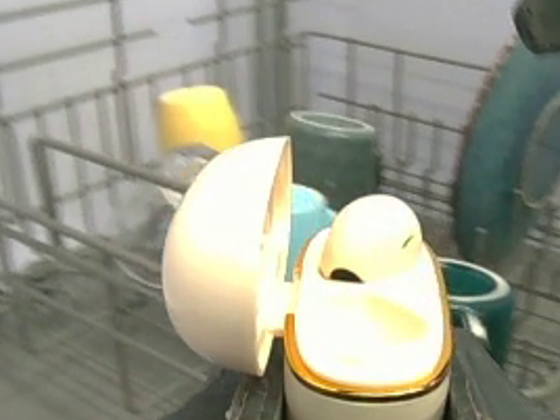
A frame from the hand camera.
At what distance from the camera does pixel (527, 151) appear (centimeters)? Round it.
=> Roughly 60 centimeters from the viewpoint.
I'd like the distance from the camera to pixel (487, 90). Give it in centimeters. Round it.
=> Maybe 57 centimeters.
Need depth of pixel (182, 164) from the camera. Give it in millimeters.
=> It's roughly 604 millimeters from the lens.
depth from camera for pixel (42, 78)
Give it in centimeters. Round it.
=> Pixel (42, 78) sits about 74 centimeters away.
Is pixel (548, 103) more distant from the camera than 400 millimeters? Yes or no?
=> yes
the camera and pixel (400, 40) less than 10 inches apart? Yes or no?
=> no
